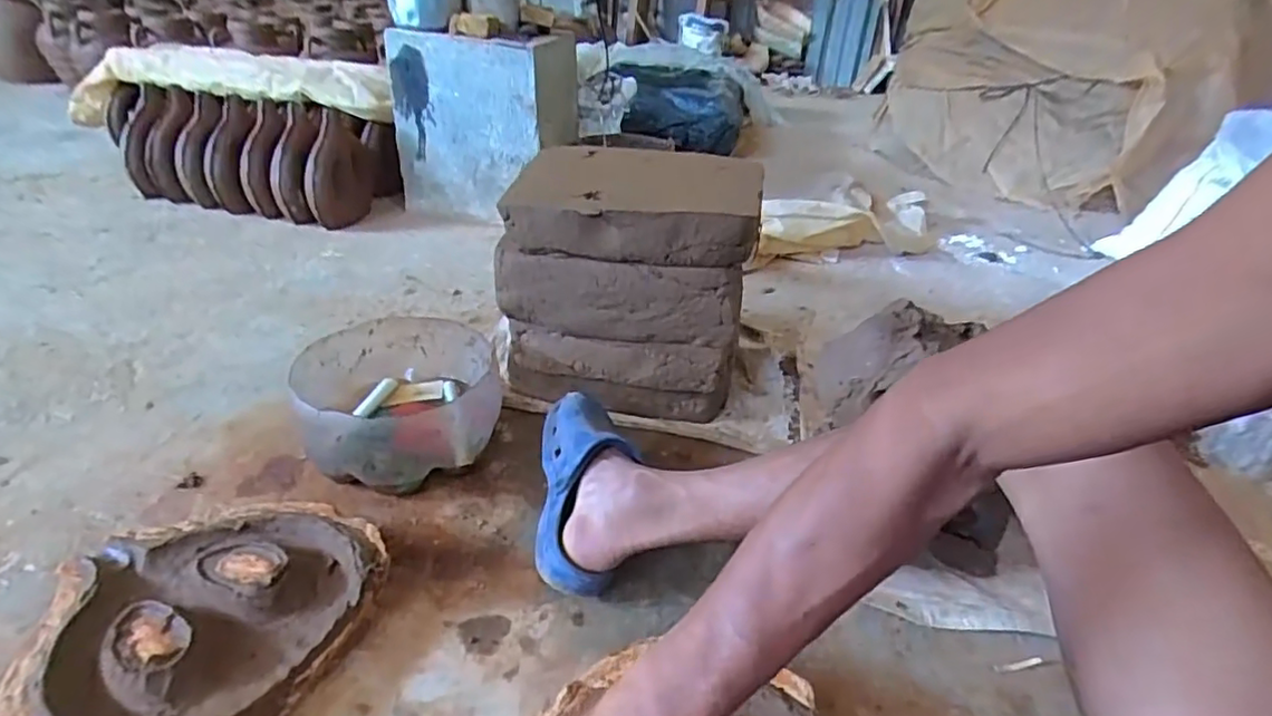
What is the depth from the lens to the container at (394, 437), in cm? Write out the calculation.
Opposite edges: (290, 402), (502, 402)
Physical span across the line of sight ~ 26.8 cm
Apparent span = 502 - 290 = 212 px
Focal length ~ 660 px
Distance from the camera = focal length * physical span / apparent span = 660 * 26.8 / 212 = 83.4 cm
